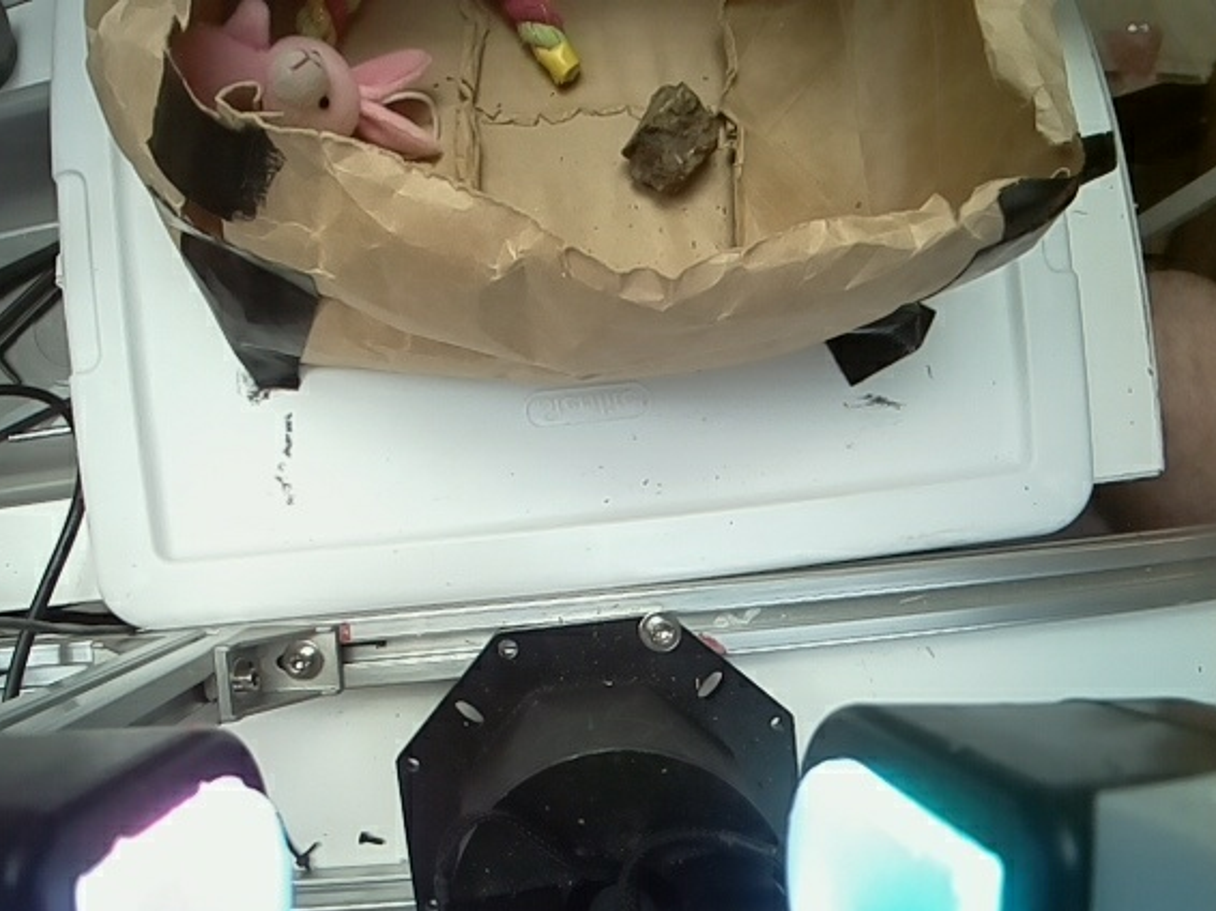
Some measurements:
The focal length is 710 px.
In camera coordinates, the metal rail has a depth of 273mm.
For the rock, the width is 29mm.
The estimated distance from the white tray @ (572, 484) to the metal rail @ (765, 624) is 92mm.
Relative to the camera, the rock sits at a depth of 256mm.
